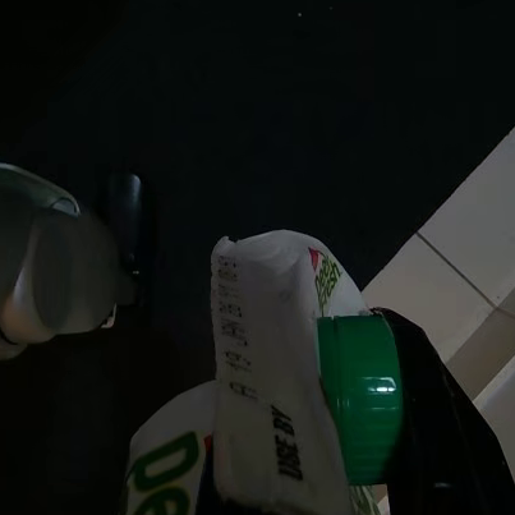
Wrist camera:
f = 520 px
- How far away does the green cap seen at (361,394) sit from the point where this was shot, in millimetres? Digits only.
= 70
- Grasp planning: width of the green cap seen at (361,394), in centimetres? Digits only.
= 1.0
